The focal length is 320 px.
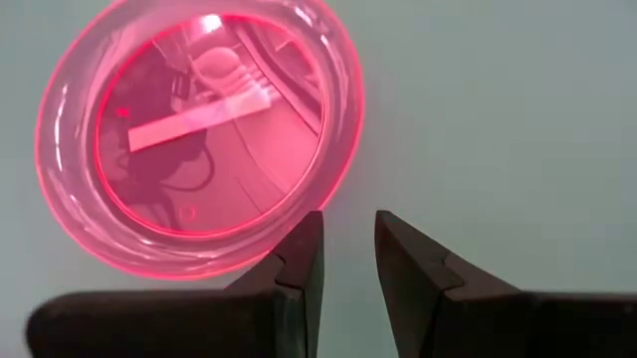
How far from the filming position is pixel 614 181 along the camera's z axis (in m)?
0.14

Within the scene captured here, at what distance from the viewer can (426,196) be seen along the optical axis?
0.479ft

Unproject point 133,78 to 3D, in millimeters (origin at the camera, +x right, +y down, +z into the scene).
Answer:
(-99, -55, 174)

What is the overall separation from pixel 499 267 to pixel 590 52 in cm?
11.7

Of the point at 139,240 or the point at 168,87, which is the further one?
the point at 168,87

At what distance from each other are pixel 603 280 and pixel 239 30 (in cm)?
20.2

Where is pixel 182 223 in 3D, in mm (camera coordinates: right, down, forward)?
(-62, 20, 151)

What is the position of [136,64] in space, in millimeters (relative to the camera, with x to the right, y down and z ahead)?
(-98, -63, 175)

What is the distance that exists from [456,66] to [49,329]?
178 millimetres

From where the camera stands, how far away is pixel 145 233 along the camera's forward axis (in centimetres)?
14.9

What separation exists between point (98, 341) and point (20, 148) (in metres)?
0.20

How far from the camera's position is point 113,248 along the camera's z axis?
147 millimetres

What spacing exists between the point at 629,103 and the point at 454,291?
159mm

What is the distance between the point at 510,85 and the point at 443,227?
0.08 meters

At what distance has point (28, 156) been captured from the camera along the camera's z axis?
17.5 centimetres

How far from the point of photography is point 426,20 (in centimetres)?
17.2

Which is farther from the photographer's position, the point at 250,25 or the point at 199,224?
the point at 250,25

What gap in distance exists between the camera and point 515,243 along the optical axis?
5.37 inches

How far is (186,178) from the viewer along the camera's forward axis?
0.519 feet

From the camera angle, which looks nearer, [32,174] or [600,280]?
[600,280]

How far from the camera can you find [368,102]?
0.16 meters
